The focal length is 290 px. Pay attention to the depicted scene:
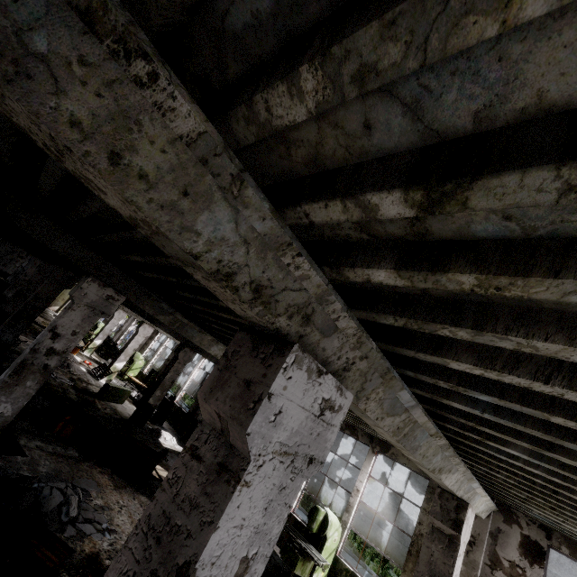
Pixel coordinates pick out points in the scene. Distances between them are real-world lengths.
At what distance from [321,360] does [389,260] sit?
0.84 m

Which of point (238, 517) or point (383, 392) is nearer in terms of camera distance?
point (238, 517)

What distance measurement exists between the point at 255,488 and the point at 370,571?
16.3 metres

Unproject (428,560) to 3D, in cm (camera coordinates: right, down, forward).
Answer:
(252, 488, 518)

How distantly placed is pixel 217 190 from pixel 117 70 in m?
0.50

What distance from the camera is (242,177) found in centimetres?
124

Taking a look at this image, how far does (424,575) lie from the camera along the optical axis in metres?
5.09

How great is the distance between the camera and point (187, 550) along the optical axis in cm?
141

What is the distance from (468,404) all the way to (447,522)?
4114 mm

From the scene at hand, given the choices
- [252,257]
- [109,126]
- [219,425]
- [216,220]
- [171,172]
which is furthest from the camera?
[219,425]

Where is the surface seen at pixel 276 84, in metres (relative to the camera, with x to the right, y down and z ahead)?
(-0.04, -0.73, 1.04)

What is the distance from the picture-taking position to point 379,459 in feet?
60.5

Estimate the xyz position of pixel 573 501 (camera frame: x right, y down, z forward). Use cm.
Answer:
(372, 278, 376)

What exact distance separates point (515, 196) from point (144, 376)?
23.8 meters

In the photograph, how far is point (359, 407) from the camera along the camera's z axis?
249 cm

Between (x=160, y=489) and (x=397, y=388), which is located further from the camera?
(x=397, y=388)

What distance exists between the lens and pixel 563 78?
78 centimetres

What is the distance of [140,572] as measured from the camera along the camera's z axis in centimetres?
148

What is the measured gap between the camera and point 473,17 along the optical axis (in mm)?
658

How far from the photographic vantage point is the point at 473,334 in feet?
5.64

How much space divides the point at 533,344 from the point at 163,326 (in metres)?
13.7

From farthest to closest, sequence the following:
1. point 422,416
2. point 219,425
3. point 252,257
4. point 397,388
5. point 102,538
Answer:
point 102,538 → point 422,416 → point 397,388 → point 219,425 → point 252,257

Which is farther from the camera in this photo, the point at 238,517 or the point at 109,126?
the point at 238,517
